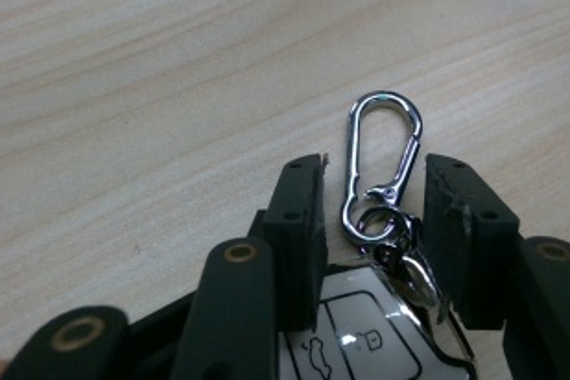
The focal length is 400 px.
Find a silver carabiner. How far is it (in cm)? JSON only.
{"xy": [384, 192], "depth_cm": 11.2}
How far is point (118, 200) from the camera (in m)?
0.11
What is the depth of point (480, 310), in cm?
7.5
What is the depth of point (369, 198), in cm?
11.5
